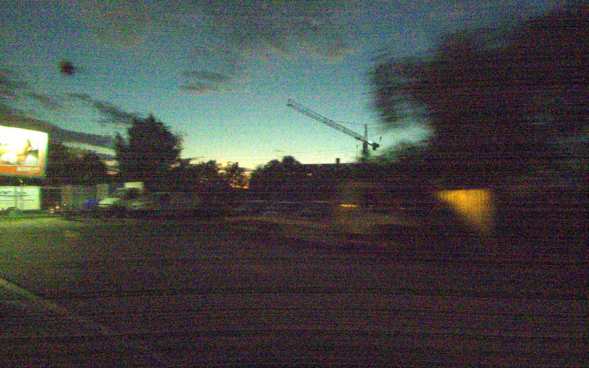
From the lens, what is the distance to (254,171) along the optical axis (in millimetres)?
45489

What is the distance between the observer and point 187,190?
26.2m

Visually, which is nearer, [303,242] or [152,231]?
[303,242]

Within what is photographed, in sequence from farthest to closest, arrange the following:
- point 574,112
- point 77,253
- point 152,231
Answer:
1. point 152,231
2. point 77,253
3. point 574,112

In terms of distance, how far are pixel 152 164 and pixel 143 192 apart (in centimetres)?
707

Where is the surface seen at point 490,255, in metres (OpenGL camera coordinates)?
(6.52, -2.13, -10.04)

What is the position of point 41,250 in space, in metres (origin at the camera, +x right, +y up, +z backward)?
(-7.13, -1.64, -8.48)

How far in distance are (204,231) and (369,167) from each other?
9.13m

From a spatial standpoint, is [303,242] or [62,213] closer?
[303,242]

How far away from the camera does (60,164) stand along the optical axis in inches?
1549

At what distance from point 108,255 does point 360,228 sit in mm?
6910

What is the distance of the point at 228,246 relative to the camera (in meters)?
9.96

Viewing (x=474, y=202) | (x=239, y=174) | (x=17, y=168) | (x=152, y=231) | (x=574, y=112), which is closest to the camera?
(x=574, y=112)

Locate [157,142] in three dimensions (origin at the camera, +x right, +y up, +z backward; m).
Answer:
(-12.32, 4.07, -26.96)

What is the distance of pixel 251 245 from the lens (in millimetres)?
10229

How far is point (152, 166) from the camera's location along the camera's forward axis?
1150 inches

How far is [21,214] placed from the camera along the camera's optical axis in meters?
19.7

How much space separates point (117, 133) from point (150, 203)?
10952 millimetres

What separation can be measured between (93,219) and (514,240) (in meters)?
23.3

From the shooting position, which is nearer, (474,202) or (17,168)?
(474,202)

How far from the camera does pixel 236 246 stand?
390 inches

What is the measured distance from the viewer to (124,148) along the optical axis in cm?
2694

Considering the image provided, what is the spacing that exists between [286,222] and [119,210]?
1593 centimetres
